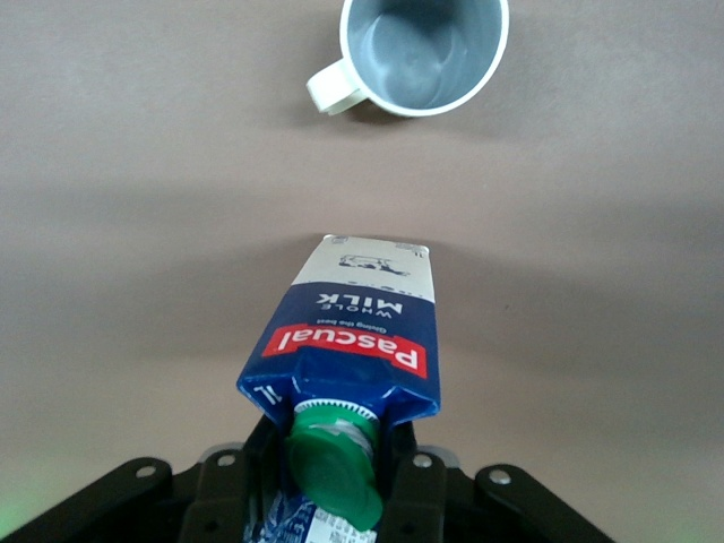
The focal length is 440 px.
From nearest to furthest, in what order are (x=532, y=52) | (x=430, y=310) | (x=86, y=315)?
(x=430, y=310)
(x=532, y=52)
(x=86, y=315)

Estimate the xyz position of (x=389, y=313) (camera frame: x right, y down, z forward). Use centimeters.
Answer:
(1.0, 1.5, 17.6)

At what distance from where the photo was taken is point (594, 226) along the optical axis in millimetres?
334

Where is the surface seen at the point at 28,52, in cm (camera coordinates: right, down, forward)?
(-24.3, -16.1, 31.4)

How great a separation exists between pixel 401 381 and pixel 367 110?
0.24m

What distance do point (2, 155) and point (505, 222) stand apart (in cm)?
39.2

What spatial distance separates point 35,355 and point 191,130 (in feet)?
0.84

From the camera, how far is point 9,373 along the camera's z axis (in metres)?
0.40

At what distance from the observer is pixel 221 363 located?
0.39 m

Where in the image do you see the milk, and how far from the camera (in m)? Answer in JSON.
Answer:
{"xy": [345, 358], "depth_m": 0.143}

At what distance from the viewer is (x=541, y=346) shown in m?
0.37

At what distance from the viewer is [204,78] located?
0.31 m

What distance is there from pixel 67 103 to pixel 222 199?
0.432ft

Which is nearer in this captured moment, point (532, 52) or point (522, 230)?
point (532, 52)

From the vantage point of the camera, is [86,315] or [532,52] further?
[86,315]

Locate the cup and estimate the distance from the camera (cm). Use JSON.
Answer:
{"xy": [422, 54], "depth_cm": 30.0}

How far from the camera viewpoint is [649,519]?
0.42 meters

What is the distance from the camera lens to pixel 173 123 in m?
0.33

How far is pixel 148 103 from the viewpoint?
32.1 centimetres
